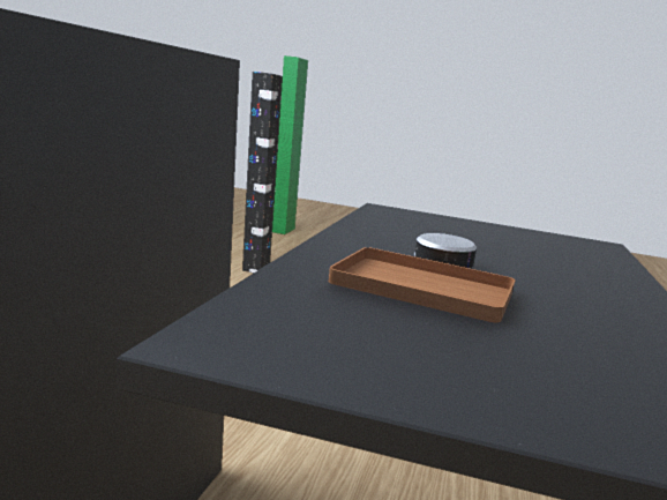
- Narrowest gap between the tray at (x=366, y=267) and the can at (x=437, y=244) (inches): 0.7 in
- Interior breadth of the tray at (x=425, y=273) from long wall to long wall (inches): 4.9 in
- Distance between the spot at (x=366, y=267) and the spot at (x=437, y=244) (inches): 4.2 in
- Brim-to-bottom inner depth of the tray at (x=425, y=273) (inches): 0.6 in
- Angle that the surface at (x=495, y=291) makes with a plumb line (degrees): 88°
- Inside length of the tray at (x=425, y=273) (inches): 7.9 in
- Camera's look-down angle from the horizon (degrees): 15°
